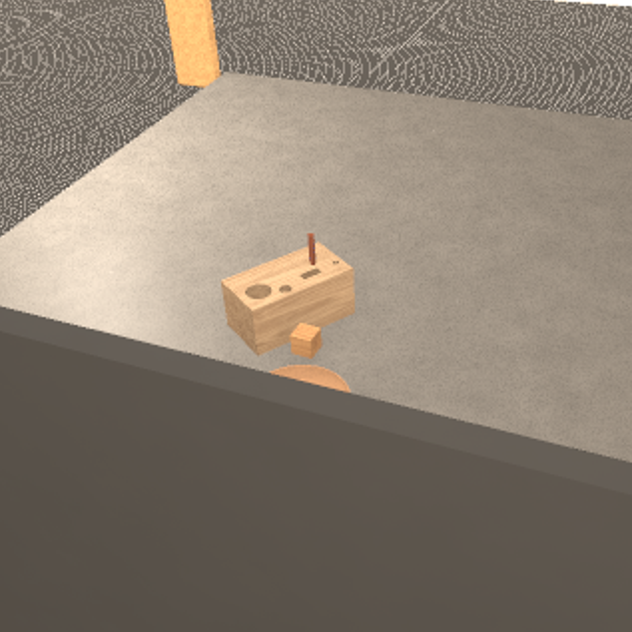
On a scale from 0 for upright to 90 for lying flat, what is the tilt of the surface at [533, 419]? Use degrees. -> 90
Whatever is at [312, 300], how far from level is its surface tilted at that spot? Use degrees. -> 90
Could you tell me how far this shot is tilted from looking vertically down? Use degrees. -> 53
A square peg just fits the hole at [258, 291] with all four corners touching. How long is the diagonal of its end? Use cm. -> 3.6
